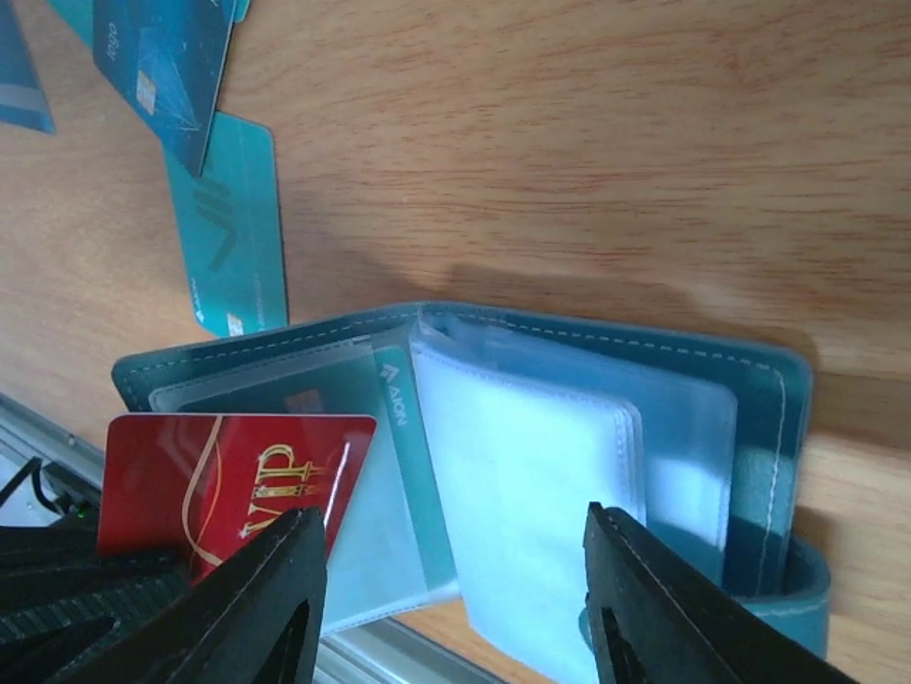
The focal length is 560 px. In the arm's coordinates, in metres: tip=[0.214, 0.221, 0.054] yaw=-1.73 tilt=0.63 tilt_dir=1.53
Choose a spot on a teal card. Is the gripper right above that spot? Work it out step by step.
Teal card: pixel (225, 210)
Going straight down, the gripper lands at: (523, 460)
Error right in the image ≈ -0.117 m
Error up in the image ≈ 0.027 m
Image right, in the arm's axes = (cos(yaw), sin(yaw)) = (cos(-1.73), sin(-1.73)) = (-0.159, -0.987)
Image up, in the arm's axes = (-sin(yaw), cos(yaw)) = (0.987, -0.159)
Move = error right * image right + error up * image up = -0.117 * (-0.159, -0.987) + 0.027 * (0.987, -0.159) = (0.045, 0.111) m
Target = tip + move = (0.214, 0.221) + (0.045, 0.111) = (0.259, 0.332) m
Length of the move = sqrt(0.045^2 + 0.111^2) = 0.120 m
Lined up (within 0.02 m)? 0.120 >= 0.02, so no
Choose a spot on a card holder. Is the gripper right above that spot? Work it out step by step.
Card holder: pixel (779, 577)
Going straight down, the gripper lands at: (523, 460)
Error right in the image ≈ 0.047 m
Error up in the image ≈ -0.012 m
Image right, in the arm's axes = (cos(yaw), sin(yaw)) = (cos(-1.73), sin(-1.73)) = (-0.159, -0.987)
Image up, in the arm's axes = (-sin(yaw), cos(yaw)) = (0.987, -0.159)
Move = error right * image right + error up * image up = 0.047 * (-0.159, -0.987) + (-0.012) * (0.987, -0.159) = (-0.019, -0.044) m
Target = tip + move = (0.214, 0.221) + (-0.019, -0.044) = (0.195, 0.177) m
Length of the move = sqrt((-0.019)^2 + (-0.044)^2) = 0.048 m
Lined up (within 0.02 m)? 0.048 >= 0.02, so no
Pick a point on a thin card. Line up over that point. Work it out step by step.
Thin card: pixel (160, 50)
Going straight down, the gripper lands at: (523, 460)
Error right in the image ≈ -0.131 m
Error up in the image ≈ 0.070 m
Image right, in the arm's axes = (cos(yaw), sin(yaw)) = (cos(-1.73), sin(-1.73)) = (-0.159, -0.987)
Image up, in the arm's axes = (-sin(yaw), cos(yaw)) = (0.987, -0.159)
Move = error right * image right + error up * image up = -0.131 * (-0.159, -0.987) + 0.070 * (0.987, -0.159) = (0.090, 0.118) m
Target = tip + move = (0.214, 0.221) + (0.090, 0.118) = (0.304, 0.339) m
Length of the move = sqrt(0.090^2 + 0.118^2) = 0.148 m
Lined up already (within 0.02 m)? 0.148 >= 0.02, so no
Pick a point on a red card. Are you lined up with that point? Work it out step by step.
Red card: pixel (194, 483)
Going straight down, the gripper lands at: (523, 460)
Error right in the image ≈ -0.058 m
Error up in the image ≈ -0.009 m
Image right, in the arm's axes = (cos(yaw), sin(yaw)) = (cos(-1.73), sin(-1.73)) = (-0.159, -0.987)
Image up, in the arm's axes = (-sin(yaw), cos(yaw)) = (0.987, -0.159)
Move = error right * image right + error up * image up = -0.058 * (-0.159, -0.987) + (-0.009) * (0.987, -0.159) = (0.000, 0.059) m
Target = tip + move = (0.214, 0.221) + (0.000, 0.059) = (0.214, 0.280) m
Length of the move = sqrt(0.000^2 + 0.059^2) = 0.059 m
Lined up (within 0.02 m)? 0.059 >= 0.02, so no
